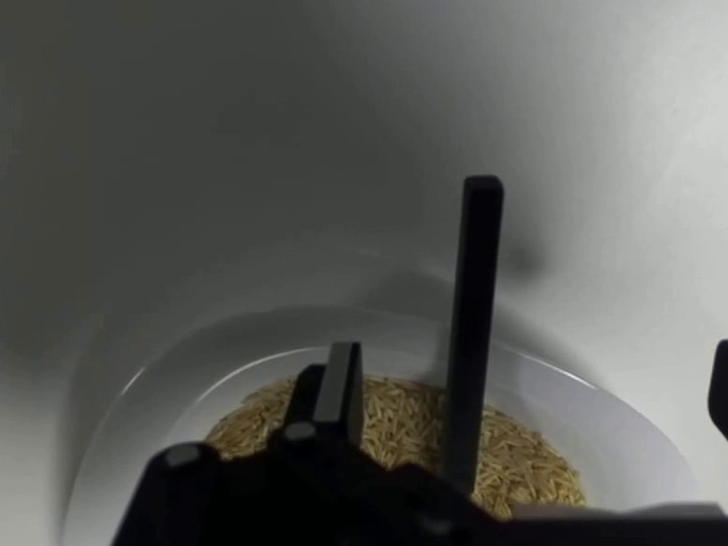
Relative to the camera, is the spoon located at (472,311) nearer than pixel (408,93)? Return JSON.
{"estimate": true}
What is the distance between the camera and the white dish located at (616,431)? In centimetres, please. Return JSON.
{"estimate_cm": 23.7}
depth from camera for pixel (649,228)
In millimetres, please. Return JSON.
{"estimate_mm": 225}
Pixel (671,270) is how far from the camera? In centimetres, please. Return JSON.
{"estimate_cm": 22.9}
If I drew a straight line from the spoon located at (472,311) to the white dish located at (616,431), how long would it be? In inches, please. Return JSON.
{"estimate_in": 3.7}
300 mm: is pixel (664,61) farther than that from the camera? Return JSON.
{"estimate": false}
